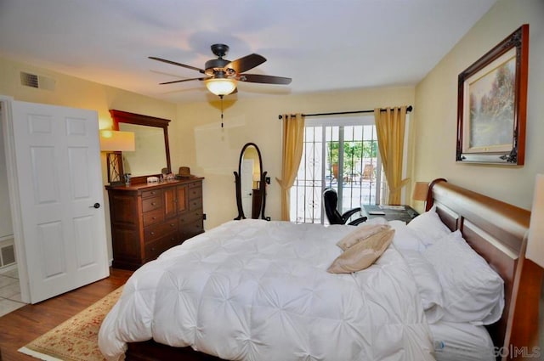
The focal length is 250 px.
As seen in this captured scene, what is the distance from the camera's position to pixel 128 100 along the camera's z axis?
394 centimetres

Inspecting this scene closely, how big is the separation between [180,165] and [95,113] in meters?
2.06

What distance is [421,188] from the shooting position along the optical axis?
2898 mm

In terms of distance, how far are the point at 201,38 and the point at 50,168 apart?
2.24m

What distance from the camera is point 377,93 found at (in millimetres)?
3920

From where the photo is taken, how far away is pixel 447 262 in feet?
5.24

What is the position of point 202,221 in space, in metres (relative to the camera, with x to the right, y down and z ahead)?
(-1.39, 0.82, 4.97)

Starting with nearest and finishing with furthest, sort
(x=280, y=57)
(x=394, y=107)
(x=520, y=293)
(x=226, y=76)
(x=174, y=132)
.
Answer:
(x=520, y=293), (x=226, y=76), (x=280, y=57), (x=394, y=107), (x=174, y=132)

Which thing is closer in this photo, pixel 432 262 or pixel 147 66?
pixel 432 262

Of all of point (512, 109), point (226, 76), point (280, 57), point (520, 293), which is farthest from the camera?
point (280, 57)

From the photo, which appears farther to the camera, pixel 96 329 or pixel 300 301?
pixel 96 329

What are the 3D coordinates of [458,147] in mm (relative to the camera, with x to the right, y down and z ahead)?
(1672, -297, 2215)

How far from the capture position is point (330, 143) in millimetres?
4270

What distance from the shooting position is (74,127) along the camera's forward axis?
295 cm

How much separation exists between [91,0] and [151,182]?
2.82 m

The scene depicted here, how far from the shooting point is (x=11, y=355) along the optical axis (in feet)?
6.53

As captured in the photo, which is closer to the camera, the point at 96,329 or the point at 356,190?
the point at 96,329

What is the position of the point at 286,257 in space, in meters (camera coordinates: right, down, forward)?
(0.12, 0.63, 2.03)

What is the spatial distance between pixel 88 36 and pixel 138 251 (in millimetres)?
2651

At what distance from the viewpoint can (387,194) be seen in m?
4.00

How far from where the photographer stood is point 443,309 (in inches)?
57.1

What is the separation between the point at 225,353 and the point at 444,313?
1322 mm

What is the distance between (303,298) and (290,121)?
3.25m
